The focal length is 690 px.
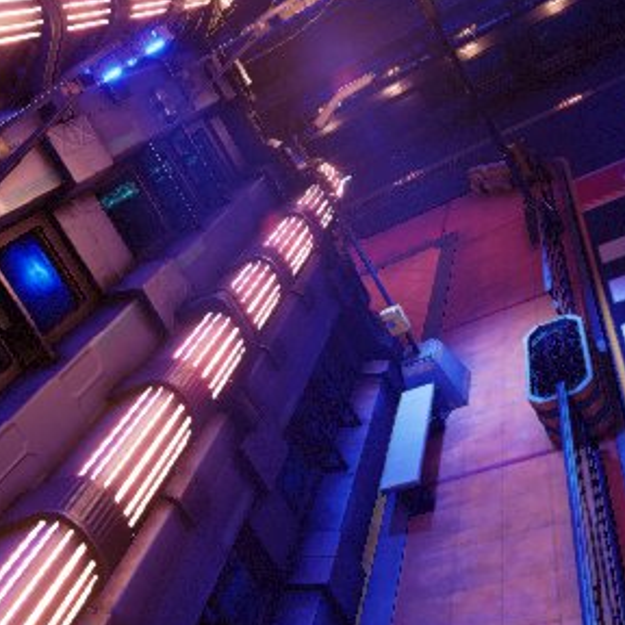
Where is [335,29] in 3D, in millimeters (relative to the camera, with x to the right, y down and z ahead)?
(1375, -16967, 39003)

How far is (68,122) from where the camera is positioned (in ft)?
27.8

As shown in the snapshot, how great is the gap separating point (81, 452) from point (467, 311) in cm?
1121

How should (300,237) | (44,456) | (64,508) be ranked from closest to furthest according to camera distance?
(64,508) < (44,456) < (300,237)

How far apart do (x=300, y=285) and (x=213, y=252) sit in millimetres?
2433

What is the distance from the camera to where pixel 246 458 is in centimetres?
962

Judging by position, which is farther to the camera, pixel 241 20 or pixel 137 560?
pixel 241 20

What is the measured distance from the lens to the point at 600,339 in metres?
12.8

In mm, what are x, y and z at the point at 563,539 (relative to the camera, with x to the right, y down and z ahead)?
(3187, 2742, 9728)

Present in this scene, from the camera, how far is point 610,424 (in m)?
10.8

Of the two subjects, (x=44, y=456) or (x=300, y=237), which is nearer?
(x=44, y=456)

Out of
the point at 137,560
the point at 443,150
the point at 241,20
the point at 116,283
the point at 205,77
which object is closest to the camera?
the point at 137,560

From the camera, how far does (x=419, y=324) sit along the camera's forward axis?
682 inches

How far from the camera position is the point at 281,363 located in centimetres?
1109

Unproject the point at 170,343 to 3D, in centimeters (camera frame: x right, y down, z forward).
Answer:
(-175, 31, 878)

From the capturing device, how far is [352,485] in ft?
39.4

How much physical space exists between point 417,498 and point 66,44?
8451mm

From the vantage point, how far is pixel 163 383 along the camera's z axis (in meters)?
7.59

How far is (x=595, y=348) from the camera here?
1223 cm

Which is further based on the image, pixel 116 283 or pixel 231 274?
pixel 231 274

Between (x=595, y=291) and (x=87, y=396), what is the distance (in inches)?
427

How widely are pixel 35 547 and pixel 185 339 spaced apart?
3192mm

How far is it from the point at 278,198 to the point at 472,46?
2908 centimetres
